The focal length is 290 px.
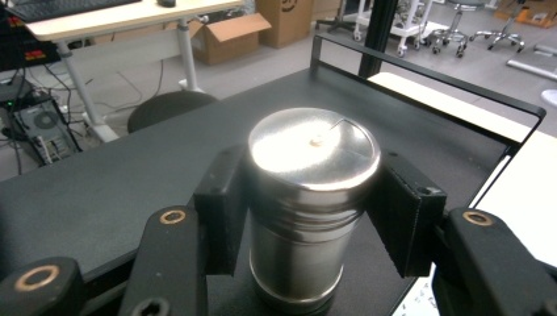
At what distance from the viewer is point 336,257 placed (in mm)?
86

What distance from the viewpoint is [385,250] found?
148 mm

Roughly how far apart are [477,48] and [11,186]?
353.0cm

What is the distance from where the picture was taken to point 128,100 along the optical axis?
71.32 inches

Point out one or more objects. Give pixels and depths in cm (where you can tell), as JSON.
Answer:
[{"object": "black raised shelf", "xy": [99, 191], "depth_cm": 17.0}, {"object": "shiny metal canister", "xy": [309, 203], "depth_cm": 6.5}, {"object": "low rail", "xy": [426, 73]}]

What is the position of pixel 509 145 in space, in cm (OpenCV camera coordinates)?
(18.0, -1.0, 22.1)

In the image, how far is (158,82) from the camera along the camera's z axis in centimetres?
200.9

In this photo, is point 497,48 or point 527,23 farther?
point 527,23

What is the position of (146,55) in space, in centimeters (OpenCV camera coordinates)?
(-69.7, -53.9, 149.3)

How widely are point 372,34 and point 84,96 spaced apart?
138.5cm

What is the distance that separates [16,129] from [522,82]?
3191 mm

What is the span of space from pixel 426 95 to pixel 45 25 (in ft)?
3.73

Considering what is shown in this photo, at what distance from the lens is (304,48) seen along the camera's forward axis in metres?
2.54

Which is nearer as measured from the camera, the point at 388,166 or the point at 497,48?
the point at 388,166

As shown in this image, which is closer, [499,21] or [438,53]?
[438,53]

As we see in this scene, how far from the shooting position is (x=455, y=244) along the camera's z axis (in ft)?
0.21

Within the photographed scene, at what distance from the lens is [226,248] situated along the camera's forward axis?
0.07 metres

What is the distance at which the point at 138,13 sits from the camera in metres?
1.04
